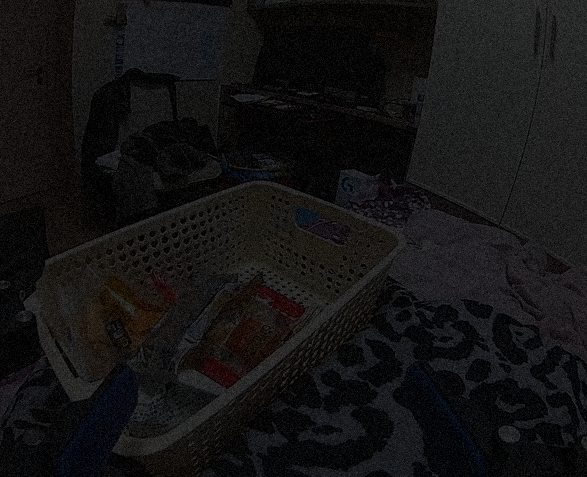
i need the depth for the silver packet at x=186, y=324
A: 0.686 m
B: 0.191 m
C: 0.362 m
B: 0.191 m

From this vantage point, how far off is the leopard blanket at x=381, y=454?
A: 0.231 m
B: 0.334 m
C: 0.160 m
C: 0.160 m

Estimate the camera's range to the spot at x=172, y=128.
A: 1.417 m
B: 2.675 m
A: 1.417 m

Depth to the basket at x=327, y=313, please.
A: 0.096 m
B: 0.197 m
B: 0.197 m

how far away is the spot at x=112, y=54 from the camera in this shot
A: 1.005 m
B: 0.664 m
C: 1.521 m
C: 1.521 m

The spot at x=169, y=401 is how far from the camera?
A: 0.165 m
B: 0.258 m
A: 0.165 m

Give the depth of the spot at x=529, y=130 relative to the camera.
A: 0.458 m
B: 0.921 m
B: 0.921 m

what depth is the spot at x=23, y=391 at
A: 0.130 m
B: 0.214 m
B: 0.214 m

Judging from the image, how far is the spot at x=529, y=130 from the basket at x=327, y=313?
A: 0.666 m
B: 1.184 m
B: 1.184 m

